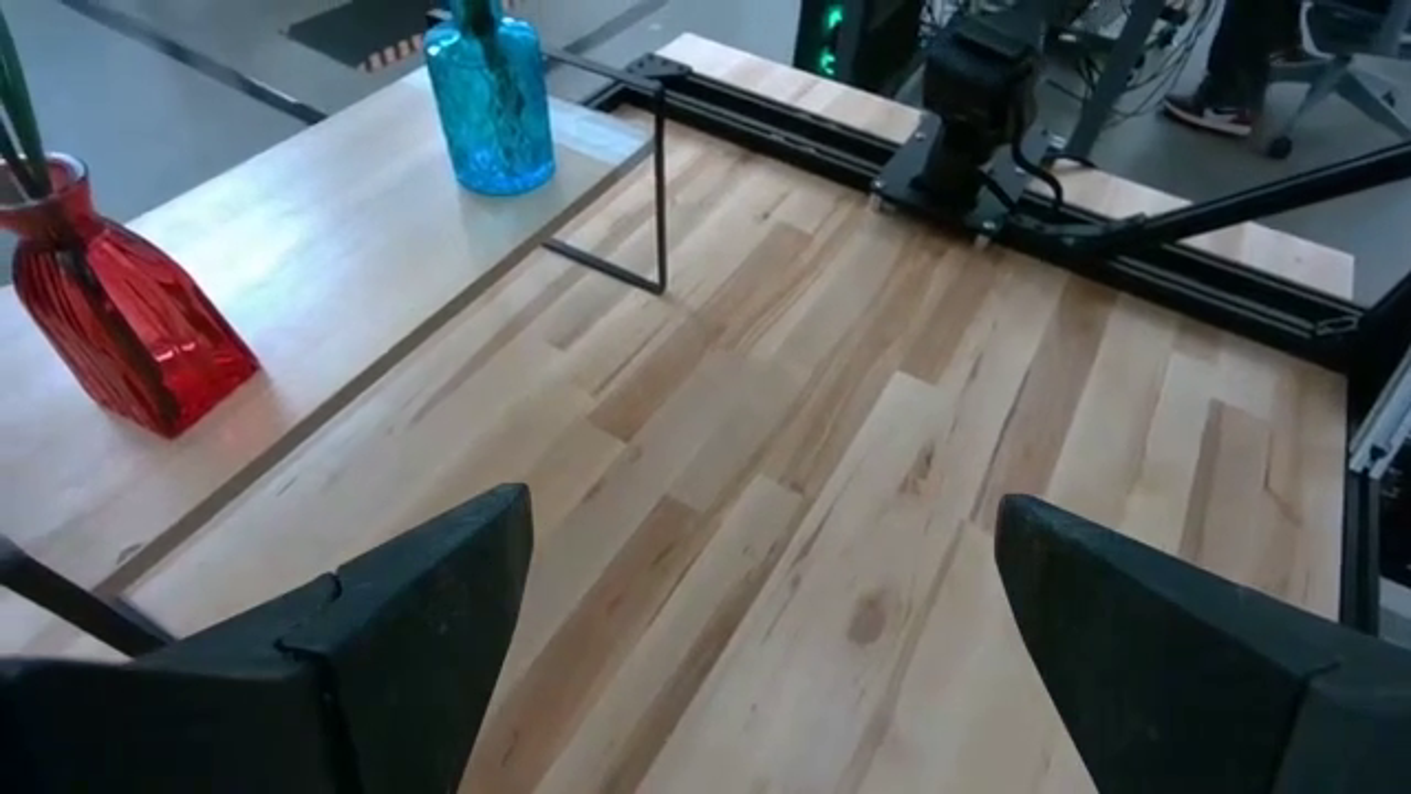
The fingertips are 31.8 cm off the table.
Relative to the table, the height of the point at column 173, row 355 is 18.0 cm.
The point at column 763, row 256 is 0.0 cm above the table.
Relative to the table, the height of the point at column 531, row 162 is 16.3 cm.
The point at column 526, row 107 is 19.6 cm above the table.
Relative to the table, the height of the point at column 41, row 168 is 25.6 cm.
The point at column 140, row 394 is 17.1 cm above the table.
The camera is 41.4 cm above the table.
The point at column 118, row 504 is 15.1 cm above the table.
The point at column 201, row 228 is 15.1 cm above the table.
